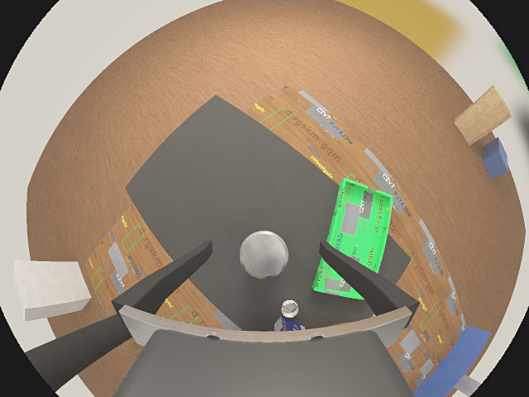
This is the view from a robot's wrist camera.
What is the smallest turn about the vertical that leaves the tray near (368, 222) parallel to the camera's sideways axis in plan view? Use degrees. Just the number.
72
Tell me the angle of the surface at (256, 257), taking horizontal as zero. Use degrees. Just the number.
0
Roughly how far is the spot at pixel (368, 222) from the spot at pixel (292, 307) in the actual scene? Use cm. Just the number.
24
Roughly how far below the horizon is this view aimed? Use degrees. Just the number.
77
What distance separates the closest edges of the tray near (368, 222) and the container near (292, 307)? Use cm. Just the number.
4
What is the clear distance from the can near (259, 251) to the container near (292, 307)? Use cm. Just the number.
8
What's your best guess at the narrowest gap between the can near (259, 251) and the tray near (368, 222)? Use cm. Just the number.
8
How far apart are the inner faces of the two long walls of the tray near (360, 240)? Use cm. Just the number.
12
